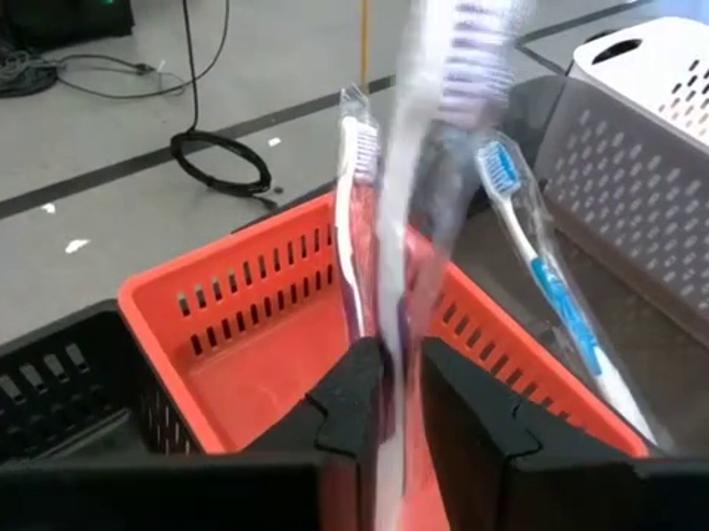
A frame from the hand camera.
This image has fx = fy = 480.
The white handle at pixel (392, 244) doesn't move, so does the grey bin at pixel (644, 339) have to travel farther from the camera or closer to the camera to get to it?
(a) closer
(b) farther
(a) closer
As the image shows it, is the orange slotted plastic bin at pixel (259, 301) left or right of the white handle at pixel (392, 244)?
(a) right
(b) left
(b) left
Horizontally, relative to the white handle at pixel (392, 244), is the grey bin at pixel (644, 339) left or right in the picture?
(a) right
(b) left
(a) right
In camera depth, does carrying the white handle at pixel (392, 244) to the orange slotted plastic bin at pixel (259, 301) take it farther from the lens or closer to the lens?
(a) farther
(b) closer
(a) farther
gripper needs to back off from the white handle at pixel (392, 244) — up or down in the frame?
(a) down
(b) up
(a) down
